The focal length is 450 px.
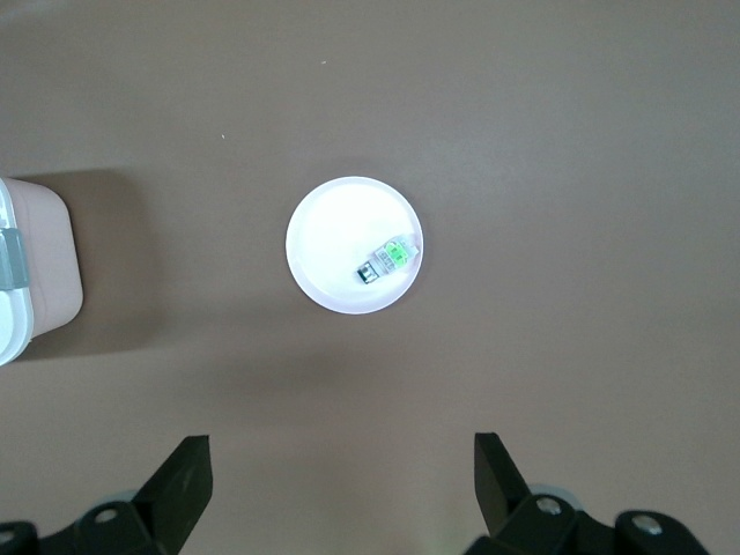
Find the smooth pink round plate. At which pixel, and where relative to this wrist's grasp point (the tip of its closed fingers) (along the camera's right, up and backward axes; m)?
(353, 244), offset (-0.016, 0.107, -0.448)

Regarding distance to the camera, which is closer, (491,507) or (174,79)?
(491,507)

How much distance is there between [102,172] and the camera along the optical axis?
0.611 m

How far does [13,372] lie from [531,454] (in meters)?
0.765

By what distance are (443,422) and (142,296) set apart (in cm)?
46.6

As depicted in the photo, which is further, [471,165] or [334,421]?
[334,421]

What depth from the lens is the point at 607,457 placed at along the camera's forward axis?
0.649 meters

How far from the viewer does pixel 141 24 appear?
58.8 centimetres

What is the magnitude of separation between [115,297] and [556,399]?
64.7cm

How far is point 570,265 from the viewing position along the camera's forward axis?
61.7 centimetres

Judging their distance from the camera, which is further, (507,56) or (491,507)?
(507,56)

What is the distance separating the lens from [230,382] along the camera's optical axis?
0.644 metres

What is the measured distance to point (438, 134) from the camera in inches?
23.60

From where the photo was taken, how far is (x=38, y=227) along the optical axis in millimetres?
531

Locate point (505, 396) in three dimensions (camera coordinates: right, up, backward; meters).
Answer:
(0.191, -0.167, -0.640)

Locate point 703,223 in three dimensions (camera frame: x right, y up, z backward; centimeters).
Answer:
(45.4, 7.6, -60.8)

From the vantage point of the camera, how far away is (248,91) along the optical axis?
1.956 feet

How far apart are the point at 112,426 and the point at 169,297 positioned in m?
0.215
